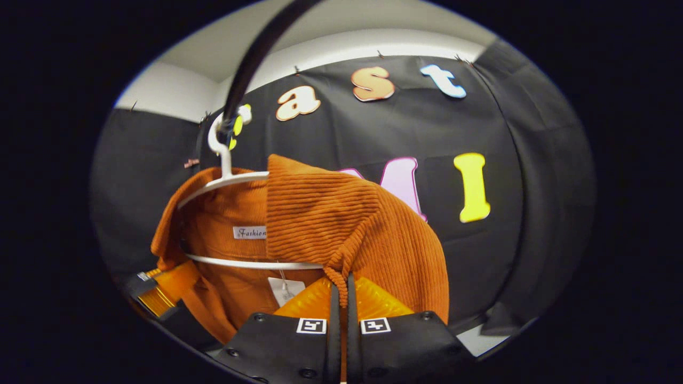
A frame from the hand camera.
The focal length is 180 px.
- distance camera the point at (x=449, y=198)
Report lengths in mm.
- 568 millimetres.
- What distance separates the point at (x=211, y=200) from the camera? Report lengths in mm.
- 147 millimetres.
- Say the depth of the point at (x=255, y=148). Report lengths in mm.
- 739 millimetres.
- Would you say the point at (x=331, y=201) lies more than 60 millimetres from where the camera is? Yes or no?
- Yes.
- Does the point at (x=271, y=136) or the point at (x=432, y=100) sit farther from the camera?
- The point at (x=271, y=136).
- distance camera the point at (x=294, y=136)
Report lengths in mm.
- 701 millimetres.
